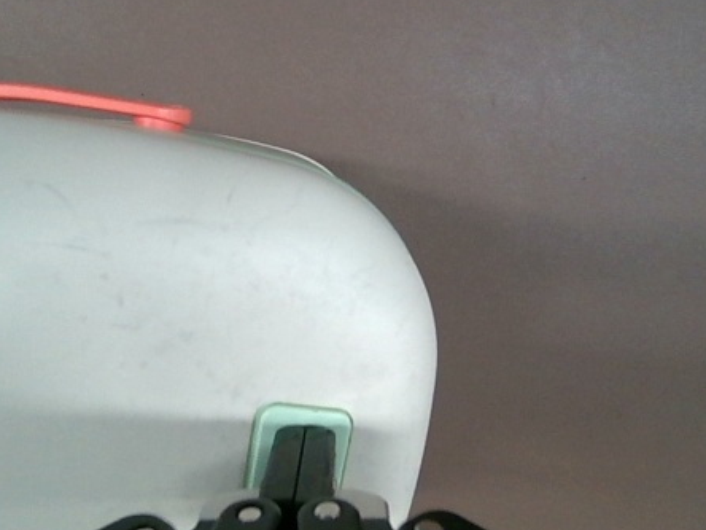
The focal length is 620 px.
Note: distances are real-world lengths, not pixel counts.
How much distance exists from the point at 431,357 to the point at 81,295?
3.56 inches

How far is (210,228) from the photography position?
5.71 inches

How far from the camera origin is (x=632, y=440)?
1.247 ft

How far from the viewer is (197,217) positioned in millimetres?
145

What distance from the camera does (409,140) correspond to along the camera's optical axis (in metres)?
0.328

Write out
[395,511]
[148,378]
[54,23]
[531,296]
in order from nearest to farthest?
[148,378]
[395,511]
[54,23]
[531,296]

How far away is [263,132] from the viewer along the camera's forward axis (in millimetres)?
320

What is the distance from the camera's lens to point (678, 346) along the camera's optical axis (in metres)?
0.369

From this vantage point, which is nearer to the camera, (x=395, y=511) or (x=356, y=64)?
(x=395, y=511)

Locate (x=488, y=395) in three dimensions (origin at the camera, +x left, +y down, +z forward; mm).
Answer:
(-80, 76, 365)

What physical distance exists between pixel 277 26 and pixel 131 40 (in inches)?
2.94

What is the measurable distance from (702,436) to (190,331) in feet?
1.181

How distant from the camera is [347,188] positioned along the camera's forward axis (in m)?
0.168

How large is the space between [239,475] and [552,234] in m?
0.248

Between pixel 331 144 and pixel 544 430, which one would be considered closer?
pixel 331 144

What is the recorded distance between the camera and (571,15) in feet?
1.054

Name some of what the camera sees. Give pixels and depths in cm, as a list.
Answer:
- cream lid (120, 284): 14.3 cm
- pale green button (299, 414): 15.4 cm

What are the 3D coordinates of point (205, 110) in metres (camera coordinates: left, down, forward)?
(0.077, -0.081, 0.315)
